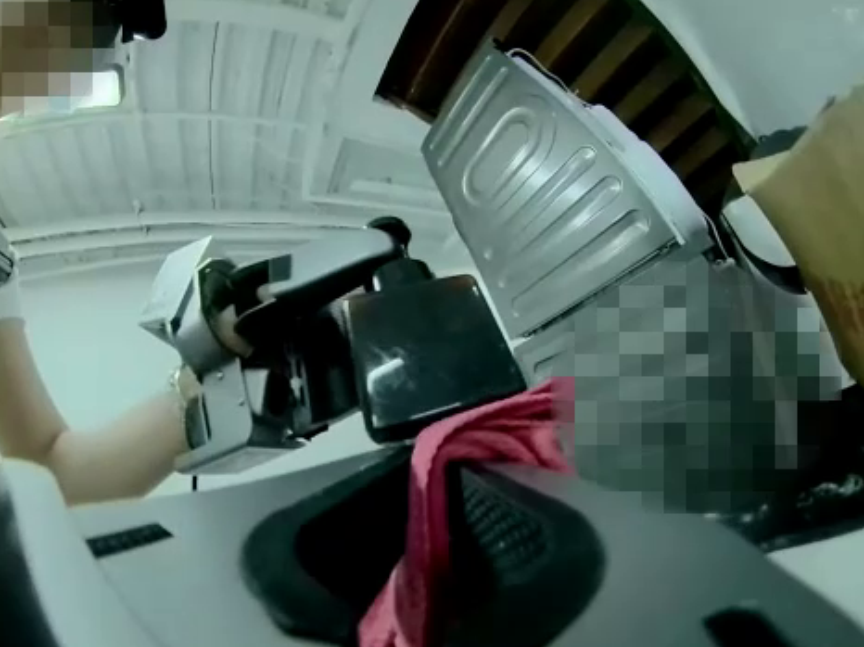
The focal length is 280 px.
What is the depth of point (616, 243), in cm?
49.1
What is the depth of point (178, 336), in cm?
12.6
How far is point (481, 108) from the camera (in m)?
0.724
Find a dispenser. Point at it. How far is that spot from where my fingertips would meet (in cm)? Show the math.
Where the fingertips would meet: pixel (415, 447), depth: about 10.7 cm
Dispenser: pixel (427, 355), depth: about 11.2 cm
Forward = object depth - fingertip depth = 11.2 - 10.7 = 0.5 cm
Right of the fingertips: about 0.5 cm
Down from the fingertips: about -3.7 cm
Total distance = sqrt(forward^2 + right^2 + down^2) = sqrt(0.5^2 + 0.5^2 + (-3.7)^2) = 3.8 cm
